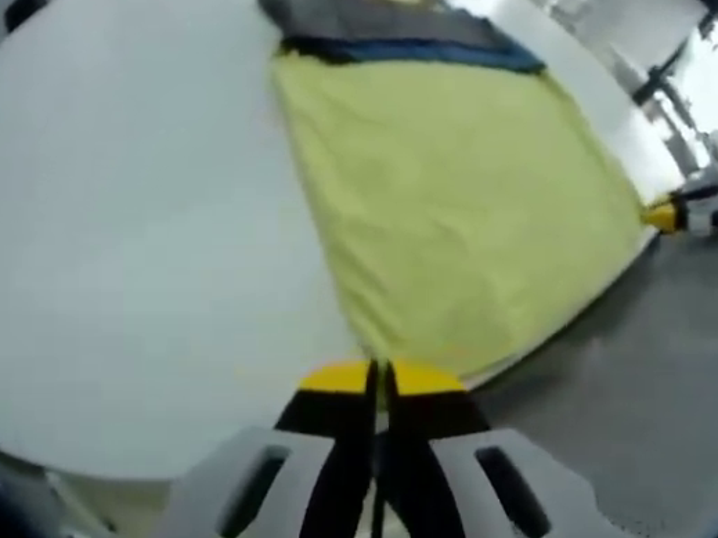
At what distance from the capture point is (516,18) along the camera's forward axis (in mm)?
379

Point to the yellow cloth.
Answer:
(457, 210)

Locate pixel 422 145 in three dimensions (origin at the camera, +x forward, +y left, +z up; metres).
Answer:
(0.174, -0.040, 0.079)

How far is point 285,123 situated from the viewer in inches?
6.35

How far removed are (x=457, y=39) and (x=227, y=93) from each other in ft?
0.843

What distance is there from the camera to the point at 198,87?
6.29 inches

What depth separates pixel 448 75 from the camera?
0.214 metres

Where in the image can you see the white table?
[104, 217]

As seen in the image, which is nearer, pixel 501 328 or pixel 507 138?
pixel 501 328

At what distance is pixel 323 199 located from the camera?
148 millimetres

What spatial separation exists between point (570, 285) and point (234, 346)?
20.5 centimetres

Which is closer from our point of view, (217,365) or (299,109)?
(217,365)

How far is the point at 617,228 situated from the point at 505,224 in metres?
0.159

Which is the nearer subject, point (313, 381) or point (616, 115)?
point (313, 381)

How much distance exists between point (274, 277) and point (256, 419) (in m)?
0.066

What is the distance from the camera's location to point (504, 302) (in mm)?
149

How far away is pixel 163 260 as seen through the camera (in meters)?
0.123

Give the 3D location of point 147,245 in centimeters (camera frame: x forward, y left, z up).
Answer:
(12.3, 10.9, 0.9)

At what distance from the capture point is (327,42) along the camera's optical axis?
0.185m

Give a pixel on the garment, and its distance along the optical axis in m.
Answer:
(388,26), 0.220 m
